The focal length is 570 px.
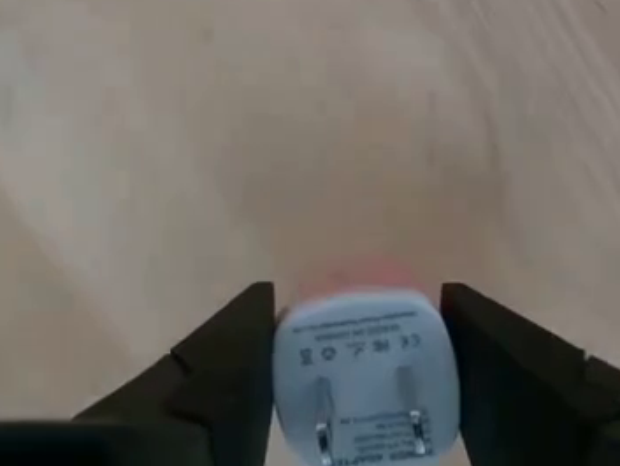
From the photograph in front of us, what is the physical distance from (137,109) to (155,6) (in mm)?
24

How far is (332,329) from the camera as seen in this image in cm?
8.8

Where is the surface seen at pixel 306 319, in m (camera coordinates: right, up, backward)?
(-0.001, -0.013, -0.088)

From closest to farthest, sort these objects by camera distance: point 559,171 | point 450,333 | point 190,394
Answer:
point 190,394
point 450,333
point 559,171

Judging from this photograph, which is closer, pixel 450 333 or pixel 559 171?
pixel 450 333

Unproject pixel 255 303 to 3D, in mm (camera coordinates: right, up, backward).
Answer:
(-9, -12, -95)

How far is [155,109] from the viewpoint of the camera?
13.2 centimetres

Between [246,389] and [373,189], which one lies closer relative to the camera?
[246,389]

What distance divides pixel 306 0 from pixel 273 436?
105mm

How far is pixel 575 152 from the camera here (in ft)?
0.42

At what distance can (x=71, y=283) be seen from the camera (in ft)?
0.47

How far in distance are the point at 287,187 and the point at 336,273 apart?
2.4cm

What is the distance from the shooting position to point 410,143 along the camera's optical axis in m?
0.13

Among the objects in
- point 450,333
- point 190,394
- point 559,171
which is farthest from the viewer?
point 559,171

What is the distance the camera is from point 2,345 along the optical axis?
14.7cm

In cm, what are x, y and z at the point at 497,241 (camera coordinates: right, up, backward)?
(4.3, -0.2, -13.3)

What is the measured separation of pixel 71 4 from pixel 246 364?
0.10 metres

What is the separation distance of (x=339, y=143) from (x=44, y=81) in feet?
0.23

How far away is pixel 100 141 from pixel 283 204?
0.151ft

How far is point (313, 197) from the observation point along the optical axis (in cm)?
13.4

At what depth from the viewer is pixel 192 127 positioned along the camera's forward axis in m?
0.13

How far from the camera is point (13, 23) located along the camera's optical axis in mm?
130
